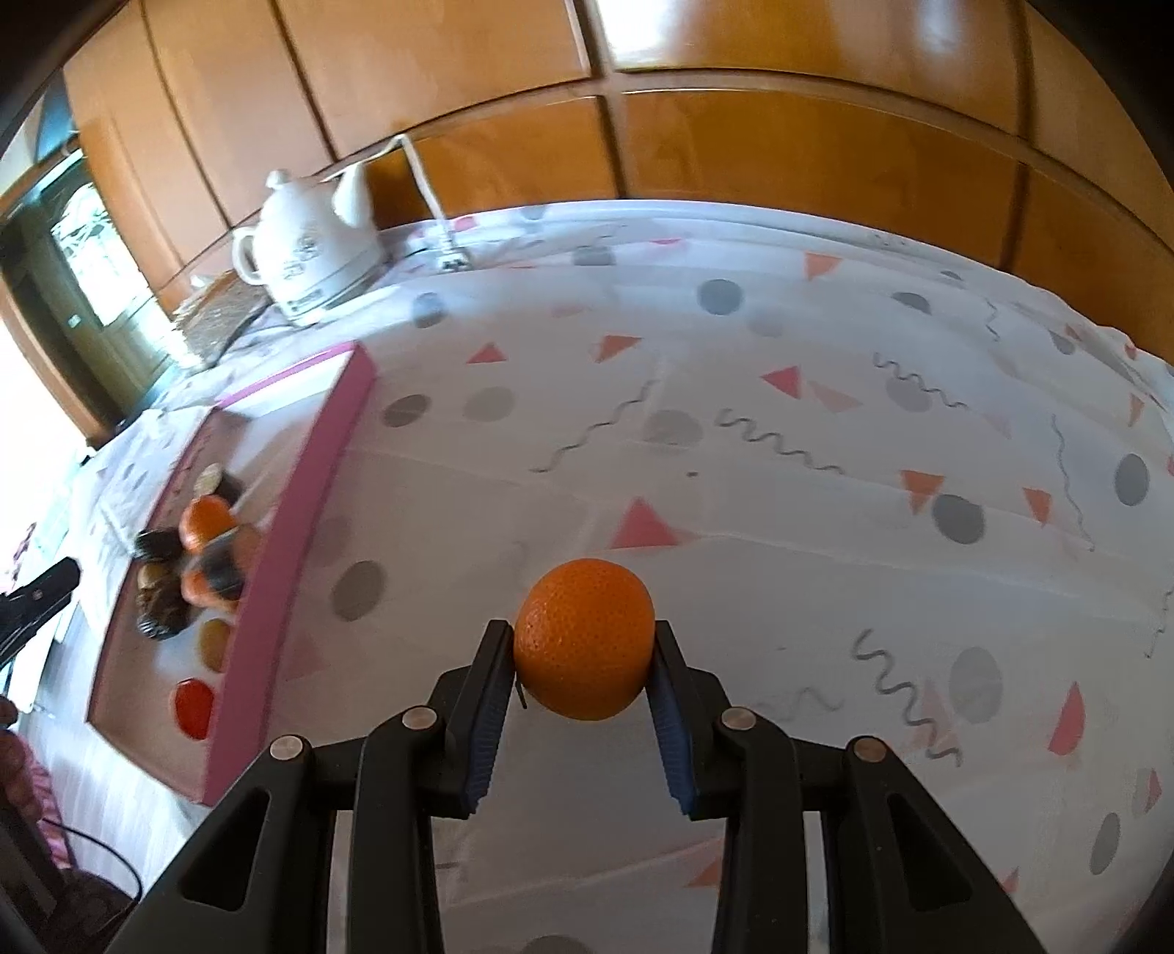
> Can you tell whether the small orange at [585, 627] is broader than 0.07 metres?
no
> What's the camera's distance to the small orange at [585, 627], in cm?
roughly 9.8 centimetres
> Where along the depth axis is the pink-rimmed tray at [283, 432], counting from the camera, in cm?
roughly 28.4 centimetres
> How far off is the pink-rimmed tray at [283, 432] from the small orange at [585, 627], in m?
roughly 0.303 metres
